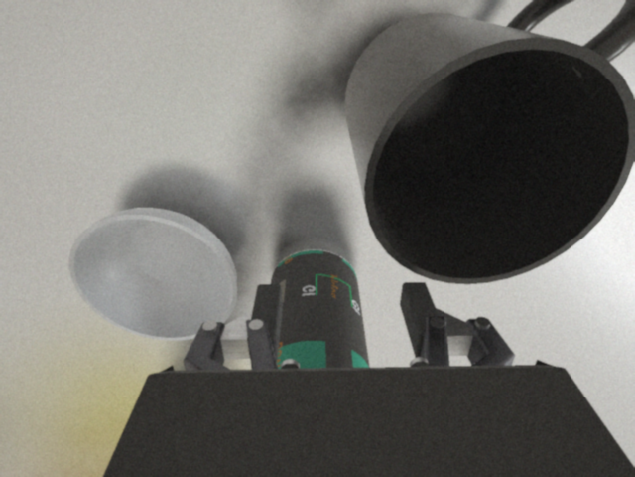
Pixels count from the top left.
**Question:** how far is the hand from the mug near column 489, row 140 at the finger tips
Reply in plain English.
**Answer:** 13.7 cm away.

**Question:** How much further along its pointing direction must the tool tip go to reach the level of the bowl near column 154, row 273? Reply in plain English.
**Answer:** 11.4 cm forward.

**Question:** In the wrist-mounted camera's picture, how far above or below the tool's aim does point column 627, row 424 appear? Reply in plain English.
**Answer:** Looks like 28.3 cm down.

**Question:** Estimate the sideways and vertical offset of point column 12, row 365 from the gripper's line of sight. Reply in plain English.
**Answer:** Move 28.7 cm left and 18.3 cm down.

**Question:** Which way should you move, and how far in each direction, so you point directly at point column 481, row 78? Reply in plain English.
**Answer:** Just 8.2 cm right and 6.3 cm up.

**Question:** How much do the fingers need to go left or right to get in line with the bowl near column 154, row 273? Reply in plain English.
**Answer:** It's 13.0 cm left.

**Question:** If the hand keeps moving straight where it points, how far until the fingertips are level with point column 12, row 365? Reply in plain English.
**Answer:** 12.5 cm or so.

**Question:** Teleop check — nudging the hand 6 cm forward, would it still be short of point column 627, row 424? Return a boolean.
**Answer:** True

